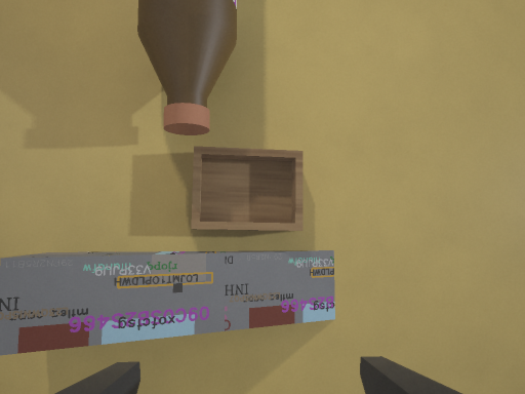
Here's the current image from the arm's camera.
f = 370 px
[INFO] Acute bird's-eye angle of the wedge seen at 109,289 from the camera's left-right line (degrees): 0°
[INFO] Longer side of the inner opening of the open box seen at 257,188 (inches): 3 inches
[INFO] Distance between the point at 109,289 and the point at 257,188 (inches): 5 inches
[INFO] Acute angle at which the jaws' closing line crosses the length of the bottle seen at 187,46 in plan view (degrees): 89°
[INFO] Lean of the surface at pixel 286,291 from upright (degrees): 74°
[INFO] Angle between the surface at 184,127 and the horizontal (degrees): 89°
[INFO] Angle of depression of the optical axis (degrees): 81°
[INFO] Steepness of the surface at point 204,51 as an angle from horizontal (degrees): 39°
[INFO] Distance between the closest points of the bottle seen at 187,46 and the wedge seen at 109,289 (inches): 3 inches
